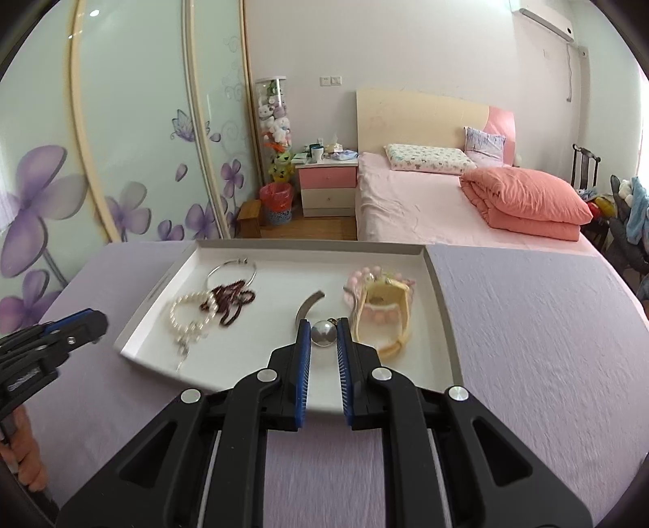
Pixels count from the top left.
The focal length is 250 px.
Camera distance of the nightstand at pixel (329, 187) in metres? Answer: 1.89 meters
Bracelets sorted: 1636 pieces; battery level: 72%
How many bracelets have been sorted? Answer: 1636 pieces have been sorted.
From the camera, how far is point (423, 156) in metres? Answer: 1.56 meters
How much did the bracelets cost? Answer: Can't tell from the photo.
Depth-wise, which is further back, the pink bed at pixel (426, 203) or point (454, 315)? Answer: The pink bed at pixel (426, 203)
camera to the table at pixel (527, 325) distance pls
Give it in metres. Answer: 0.22 meters
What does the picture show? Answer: A gripper holds a shiny round bead on an open band over a white tray of bracelets, with a pink bed and a nightstand in the bedroom behind.
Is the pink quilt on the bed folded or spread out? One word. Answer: Folded
